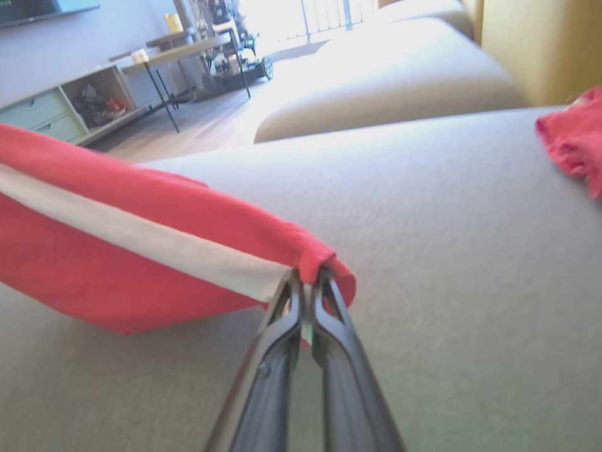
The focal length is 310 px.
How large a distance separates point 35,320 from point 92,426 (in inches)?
5.70

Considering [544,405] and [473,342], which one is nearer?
[544,405]

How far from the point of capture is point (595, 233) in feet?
0.627

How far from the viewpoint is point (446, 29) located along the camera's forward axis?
3.510 ft

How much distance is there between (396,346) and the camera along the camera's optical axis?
6.67 inches

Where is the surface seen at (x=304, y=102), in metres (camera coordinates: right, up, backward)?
(0.008, 0.279, -0.724)

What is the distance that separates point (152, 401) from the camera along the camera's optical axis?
0.188m

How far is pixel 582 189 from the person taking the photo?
0.732 ft

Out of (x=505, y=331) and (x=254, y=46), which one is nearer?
(x=505, y=331)

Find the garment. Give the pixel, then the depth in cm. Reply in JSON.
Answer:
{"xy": [88, 251], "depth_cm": 18.4}

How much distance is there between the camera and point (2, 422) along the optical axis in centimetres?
21.2

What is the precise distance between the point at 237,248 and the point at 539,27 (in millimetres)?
729

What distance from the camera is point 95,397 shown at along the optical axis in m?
0.202

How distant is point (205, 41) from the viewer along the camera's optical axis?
2.245m

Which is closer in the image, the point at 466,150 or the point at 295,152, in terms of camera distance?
the point at 466,150

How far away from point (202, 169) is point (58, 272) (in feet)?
0.922

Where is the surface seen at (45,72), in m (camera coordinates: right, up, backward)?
(-1.840, 1.107, -2.252)

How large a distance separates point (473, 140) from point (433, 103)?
13.07 inches
